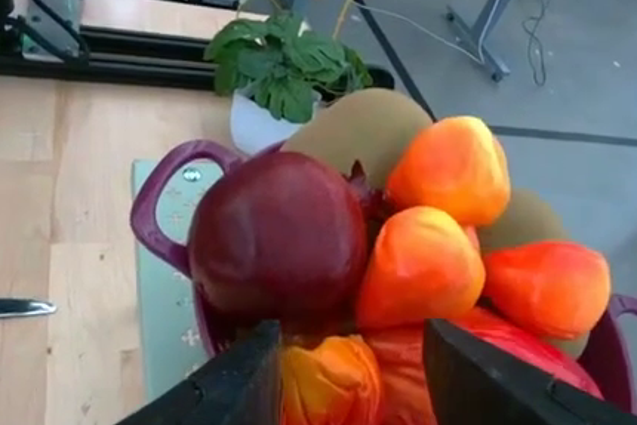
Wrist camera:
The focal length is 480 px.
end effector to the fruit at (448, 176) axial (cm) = 2.9
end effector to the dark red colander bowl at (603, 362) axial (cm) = 4.6
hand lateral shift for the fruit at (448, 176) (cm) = 2.7 to the right
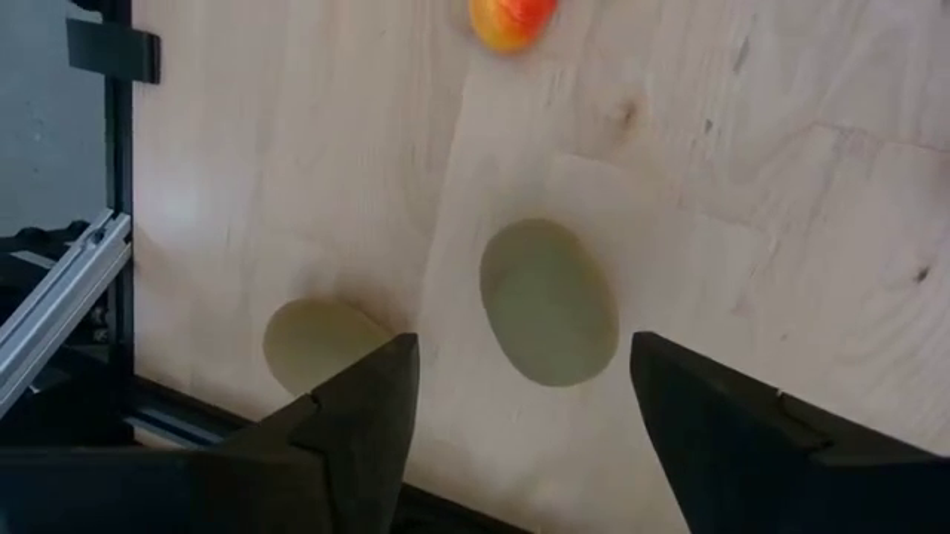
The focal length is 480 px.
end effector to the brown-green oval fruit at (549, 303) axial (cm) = 8.3
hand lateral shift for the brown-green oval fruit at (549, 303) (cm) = 1.9 to the right
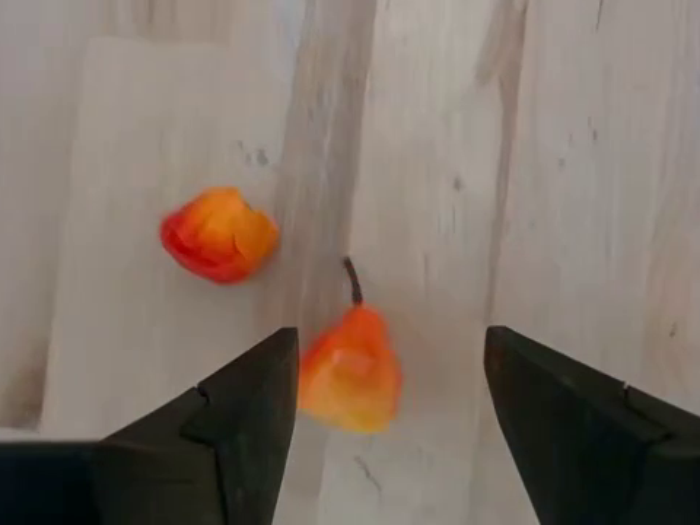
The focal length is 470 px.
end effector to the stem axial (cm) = 4.3
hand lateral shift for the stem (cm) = 0.9 to the left
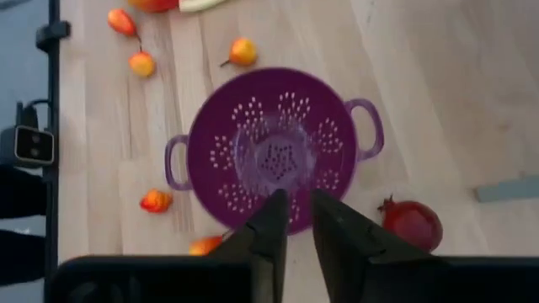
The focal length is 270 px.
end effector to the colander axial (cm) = 18.6
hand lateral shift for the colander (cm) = 1.0 to the left
